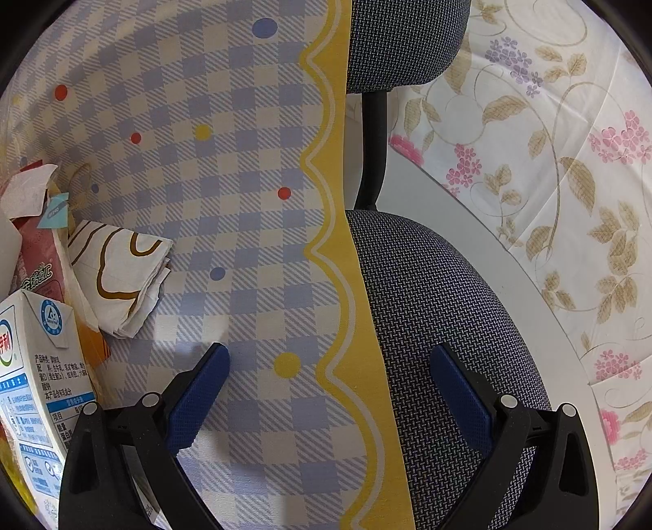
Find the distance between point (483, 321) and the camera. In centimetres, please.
Approximately 12.5cm.

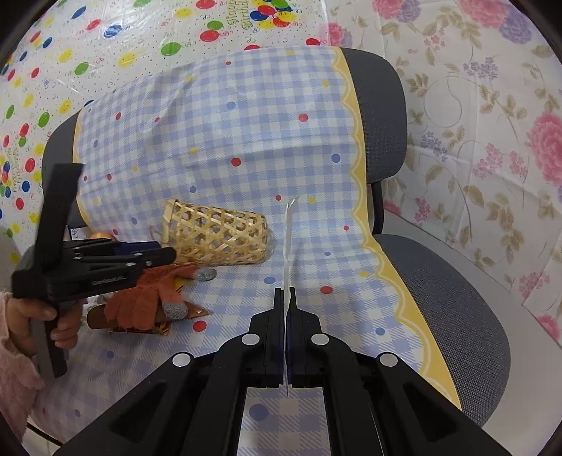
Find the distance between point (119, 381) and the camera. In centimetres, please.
Approximately 12.7cm.

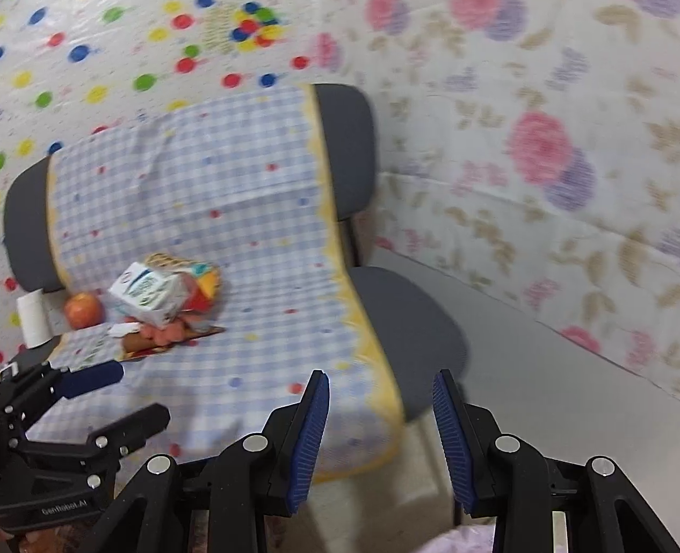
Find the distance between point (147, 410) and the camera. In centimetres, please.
Approximately 15.1cm.

